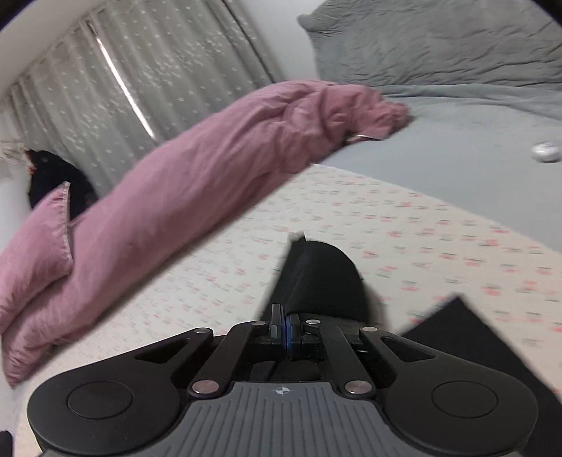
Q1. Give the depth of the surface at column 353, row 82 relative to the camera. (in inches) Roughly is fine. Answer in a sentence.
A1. The camera sees the surface at column 353, row 82 at a depth of 41 inches.

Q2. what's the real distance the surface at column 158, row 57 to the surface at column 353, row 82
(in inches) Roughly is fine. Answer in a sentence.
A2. A straight line from the surface at column 158, row 57 to the surface at column 353, row 82 would be 66 inches long.

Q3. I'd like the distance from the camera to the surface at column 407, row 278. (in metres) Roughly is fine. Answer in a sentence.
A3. The camera is separated from the surface at column 407, row 278 by 0.24 metres.

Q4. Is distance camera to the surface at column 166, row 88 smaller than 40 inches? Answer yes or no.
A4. No

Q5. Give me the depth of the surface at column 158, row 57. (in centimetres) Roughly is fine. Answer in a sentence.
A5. Seen from the camera, the surface at column 158, row 57 lies at a depth of 156 centimetres.

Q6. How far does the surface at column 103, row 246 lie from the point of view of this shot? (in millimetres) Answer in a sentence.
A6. In this image, the depth of the surface at column 103, row 246 is roughly 504 millimetres.

